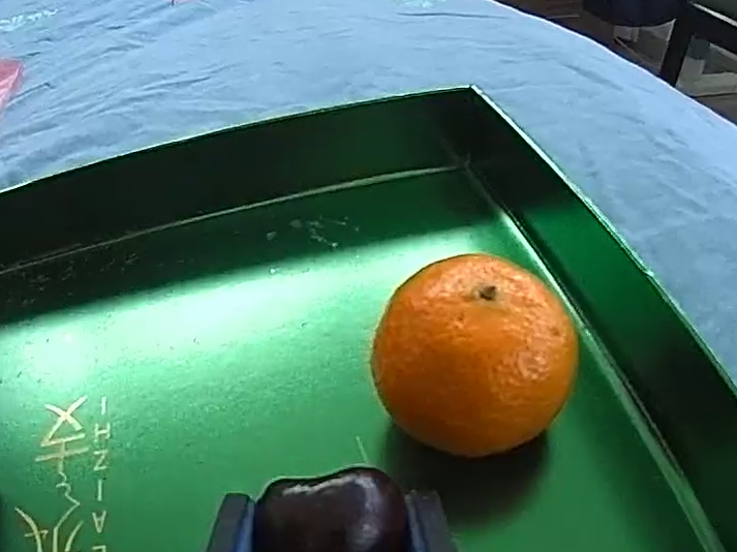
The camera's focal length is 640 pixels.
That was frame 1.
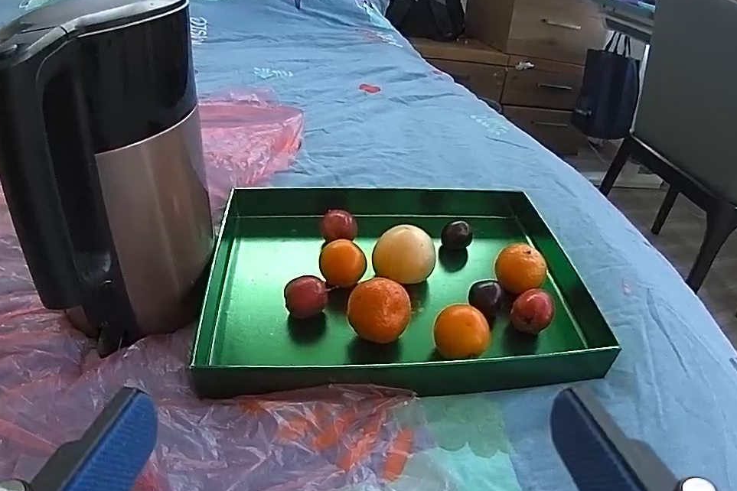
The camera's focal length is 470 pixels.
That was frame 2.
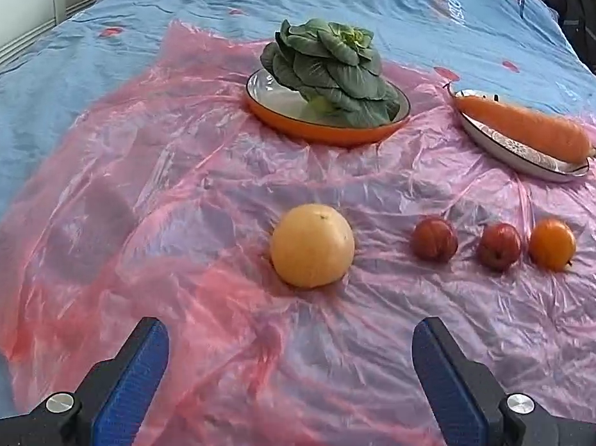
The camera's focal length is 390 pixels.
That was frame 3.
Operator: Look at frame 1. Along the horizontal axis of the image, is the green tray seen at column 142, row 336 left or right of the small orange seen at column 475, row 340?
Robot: left
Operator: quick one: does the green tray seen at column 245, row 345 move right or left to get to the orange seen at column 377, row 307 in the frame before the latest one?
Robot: right
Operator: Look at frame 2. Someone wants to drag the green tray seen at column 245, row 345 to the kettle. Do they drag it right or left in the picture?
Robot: left
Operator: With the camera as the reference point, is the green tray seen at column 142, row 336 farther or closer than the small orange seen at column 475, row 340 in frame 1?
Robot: farther
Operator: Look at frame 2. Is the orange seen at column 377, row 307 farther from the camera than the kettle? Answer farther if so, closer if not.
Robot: farther
